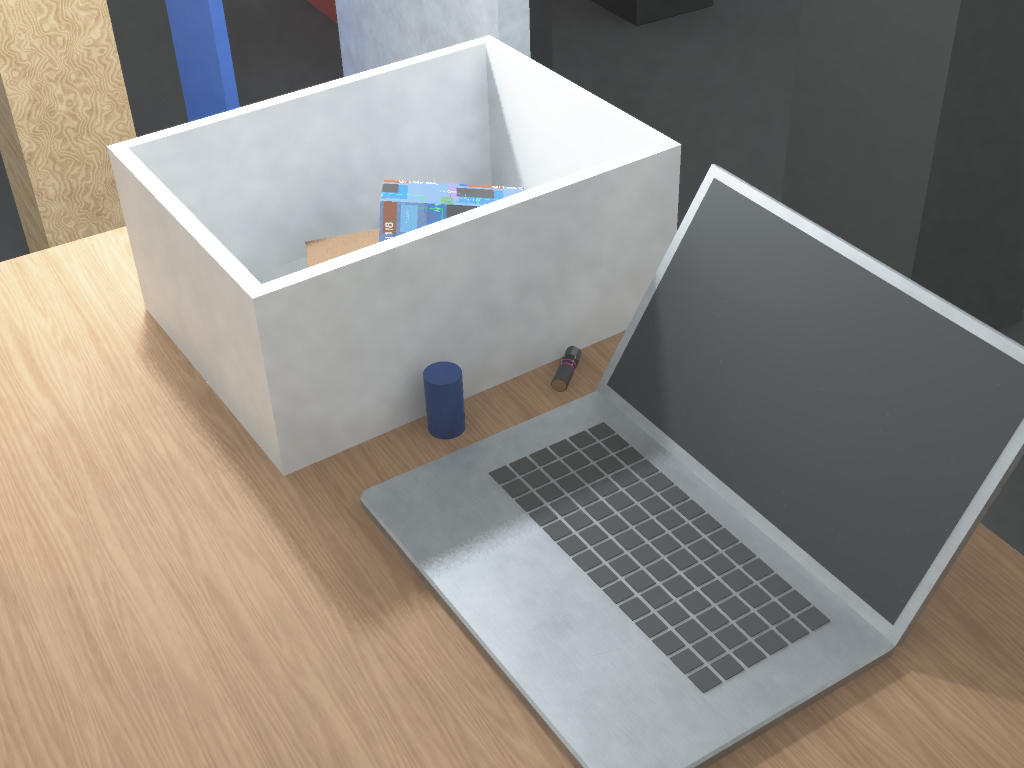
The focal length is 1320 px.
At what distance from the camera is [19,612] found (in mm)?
948

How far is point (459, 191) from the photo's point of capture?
3.859 ft

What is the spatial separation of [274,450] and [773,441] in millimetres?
391

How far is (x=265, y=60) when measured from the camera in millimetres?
3984

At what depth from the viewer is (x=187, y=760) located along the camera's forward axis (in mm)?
841

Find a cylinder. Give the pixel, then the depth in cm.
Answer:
(444, 400), 106.5 cm

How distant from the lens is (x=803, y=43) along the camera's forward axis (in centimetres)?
254.5

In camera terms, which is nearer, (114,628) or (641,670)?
(641,670)

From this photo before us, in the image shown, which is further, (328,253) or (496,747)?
(328,253)

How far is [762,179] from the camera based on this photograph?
3303mm

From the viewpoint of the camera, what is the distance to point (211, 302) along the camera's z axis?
1.054 m

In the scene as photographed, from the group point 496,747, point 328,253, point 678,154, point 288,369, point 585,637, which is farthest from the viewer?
point 328,253

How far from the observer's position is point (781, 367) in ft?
3.217

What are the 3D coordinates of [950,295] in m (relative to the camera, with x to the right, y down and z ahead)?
(0.861, -0.174, 2.596)

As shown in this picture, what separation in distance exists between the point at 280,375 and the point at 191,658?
22.2 cm

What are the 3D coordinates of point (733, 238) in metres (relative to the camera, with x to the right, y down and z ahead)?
(0.173, -0.113, 1.030)

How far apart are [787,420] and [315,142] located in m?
0.549

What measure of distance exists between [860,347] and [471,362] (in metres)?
0.334

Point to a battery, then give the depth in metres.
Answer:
(566, 369), 1.138 metres
